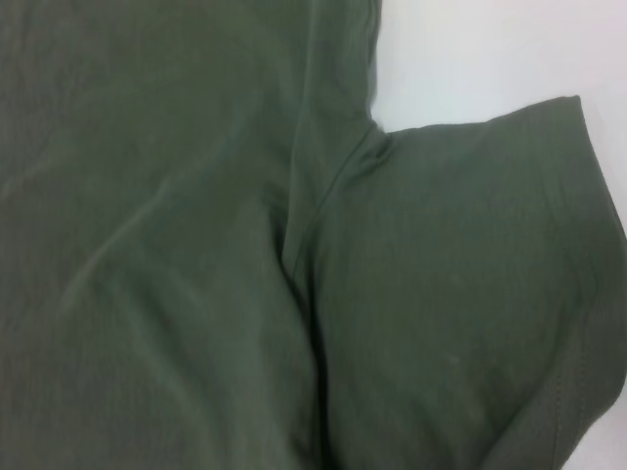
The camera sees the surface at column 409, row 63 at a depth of 28.2cm.
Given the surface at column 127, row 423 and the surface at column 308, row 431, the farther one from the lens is the surface at column 127, row 423.
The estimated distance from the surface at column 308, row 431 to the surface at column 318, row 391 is 1.6cm.
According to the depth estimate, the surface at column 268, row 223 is 27.4cm from the camera.
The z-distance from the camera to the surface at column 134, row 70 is 36.2cm.
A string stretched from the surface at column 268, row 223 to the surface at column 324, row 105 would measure 6.5cm.
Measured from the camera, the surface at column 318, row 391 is 23.0cm away.
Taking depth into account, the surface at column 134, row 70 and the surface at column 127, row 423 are 21.1cm apart.
